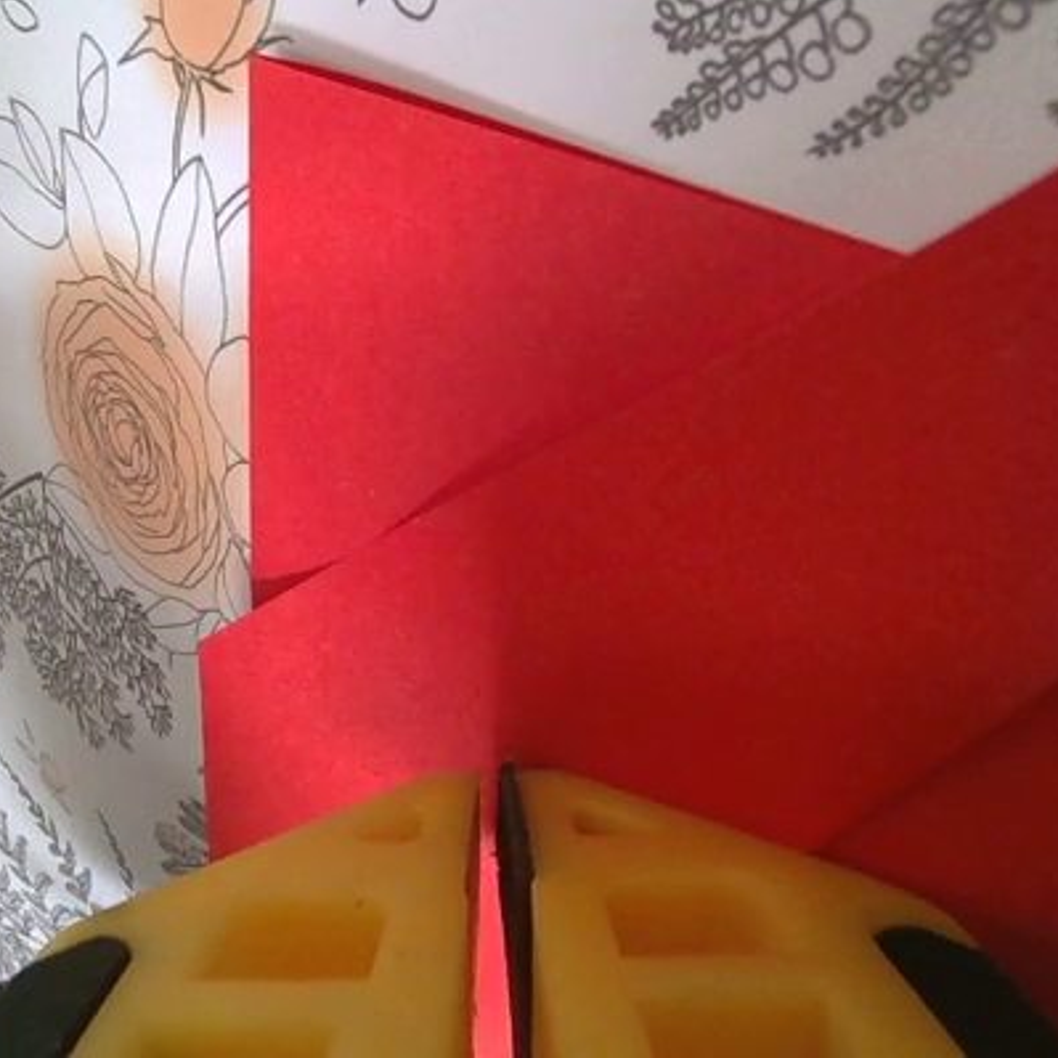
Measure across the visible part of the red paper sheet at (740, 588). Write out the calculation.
True span ≈ 3.1 cm
Endpoints: (641, 403), (861, 814)
Span in the image = √((861 − 641)² + (814 − 403)²) = 466 px
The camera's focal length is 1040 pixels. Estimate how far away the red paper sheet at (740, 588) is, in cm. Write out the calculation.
Depth = focal length × true span ÷ span in the image = 1040 × 3.1 ÷ 466 = 6.9 cm
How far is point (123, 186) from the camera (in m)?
0.11
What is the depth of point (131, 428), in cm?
12.2
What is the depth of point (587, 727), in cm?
8.2
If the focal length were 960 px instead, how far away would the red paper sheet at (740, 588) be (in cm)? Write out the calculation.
Depth = focal length × true span ÷ span in the image = 960 × 3.1 ÷ 466 = 6.4 cm
